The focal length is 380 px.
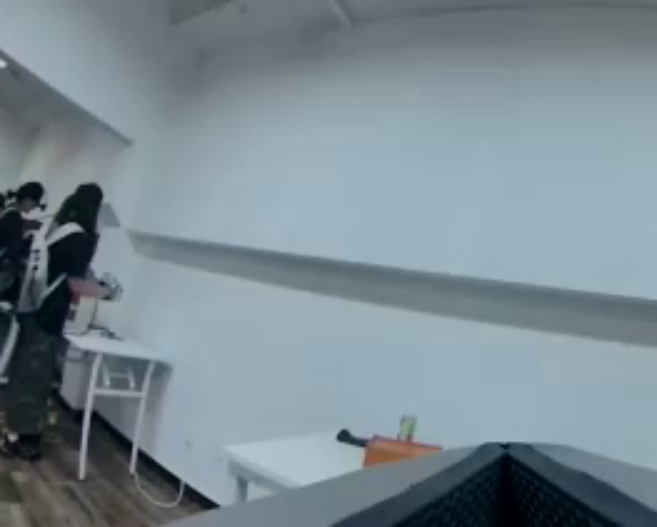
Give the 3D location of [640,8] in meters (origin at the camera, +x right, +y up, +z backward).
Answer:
(1.460, 1.401, -1.259)

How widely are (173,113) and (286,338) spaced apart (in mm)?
2395

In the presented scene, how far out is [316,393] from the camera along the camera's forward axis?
1.864 metres

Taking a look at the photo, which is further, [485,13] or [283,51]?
[283,51]

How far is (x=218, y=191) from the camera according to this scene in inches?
99.98

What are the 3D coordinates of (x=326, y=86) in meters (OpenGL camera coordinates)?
(-0.069, 1.076, -2.298)

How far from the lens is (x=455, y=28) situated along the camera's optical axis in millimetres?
1885

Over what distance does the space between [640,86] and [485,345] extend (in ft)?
4.541

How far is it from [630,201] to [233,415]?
223.7 centimetres

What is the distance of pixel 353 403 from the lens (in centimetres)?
173.1

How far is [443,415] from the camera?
1.465 meters

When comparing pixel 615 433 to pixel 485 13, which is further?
pixel 485 13

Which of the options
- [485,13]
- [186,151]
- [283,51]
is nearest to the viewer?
[485,13]

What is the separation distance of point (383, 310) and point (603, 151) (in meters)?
1.221

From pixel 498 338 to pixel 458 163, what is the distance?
797 mm

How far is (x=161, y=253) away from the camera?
119.02 inches

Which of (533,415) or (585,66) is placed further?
(585,66)

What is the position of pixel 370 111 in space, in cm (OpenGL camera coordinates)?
(18.9, 82.2, -200.5)

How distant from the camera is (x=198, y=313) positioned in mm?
2548

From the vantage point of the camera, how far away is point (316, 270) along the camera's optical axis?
207.7 cm

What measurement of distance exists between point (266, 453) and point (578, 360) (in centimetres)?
115.2

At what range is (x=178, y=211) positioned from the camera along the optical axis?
2748mm

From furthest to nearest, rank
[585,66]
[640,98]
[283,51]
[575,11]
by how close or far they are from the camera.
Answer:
[283,51], [575,11], [585,66], [640,98]
